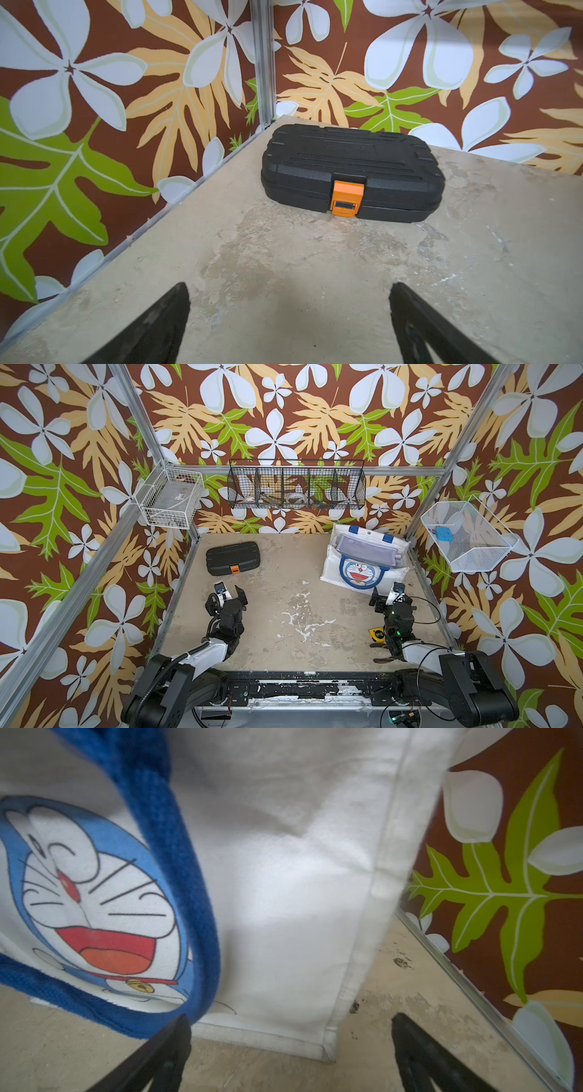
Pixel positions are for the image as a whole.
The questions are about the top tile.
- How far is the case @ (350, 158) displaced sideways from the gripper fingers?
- 82 millimetres right
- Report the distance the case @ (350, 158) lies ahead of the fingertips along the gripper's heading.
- 200 millimetres
